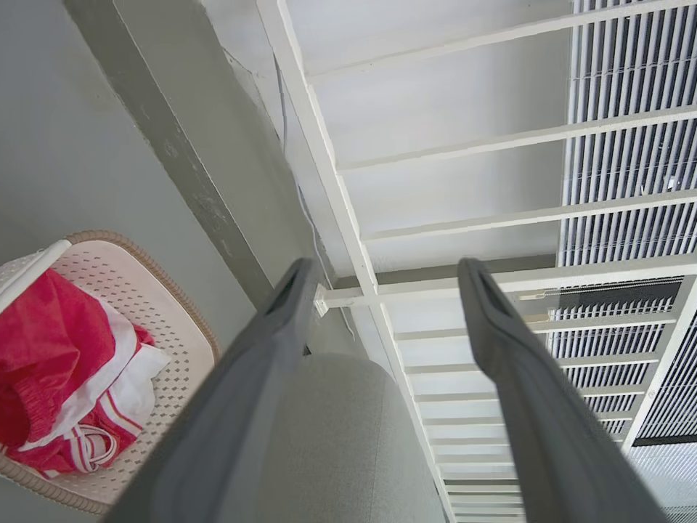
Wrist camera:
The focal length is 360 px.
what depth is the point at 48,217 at 18.0 in
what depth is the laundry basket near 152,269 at 17.0 in
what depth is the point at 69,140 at 19.4 in
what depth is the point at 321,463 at 23.0 in
